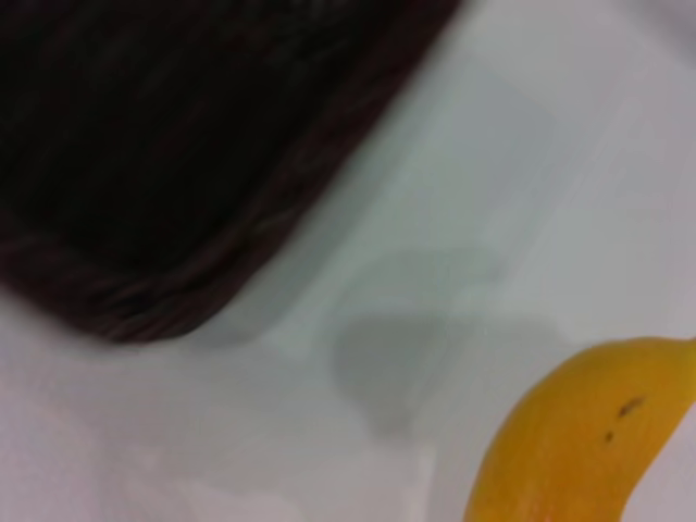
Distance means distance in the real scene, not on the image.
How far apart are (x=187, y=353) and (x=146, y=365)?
0.056ft

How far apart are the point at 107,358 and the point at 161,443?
0.04m

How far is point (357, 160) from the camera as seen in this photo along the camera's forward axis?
322 millimetres

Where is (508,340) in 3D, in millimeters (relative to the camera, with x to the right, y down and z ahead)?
(73, 38, 316)

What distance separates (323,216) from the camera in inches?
12.27

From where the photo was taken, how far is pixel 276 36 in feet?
1.04

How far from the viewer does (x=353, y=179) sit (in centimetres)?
31.9

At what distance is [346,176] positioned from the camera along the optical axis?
0.32m

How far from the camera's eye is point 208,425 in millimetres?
277

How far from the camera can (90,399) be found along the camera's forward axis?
27.0 centimetres

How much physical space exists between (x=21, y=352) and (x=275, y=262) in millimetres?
110

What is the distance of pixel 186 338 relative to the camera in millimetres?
285

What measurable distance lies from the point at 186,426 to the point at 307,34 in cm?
19.1

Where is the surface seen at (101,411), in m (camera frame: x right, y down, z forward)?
(-0.103, 0.061, 0.270)
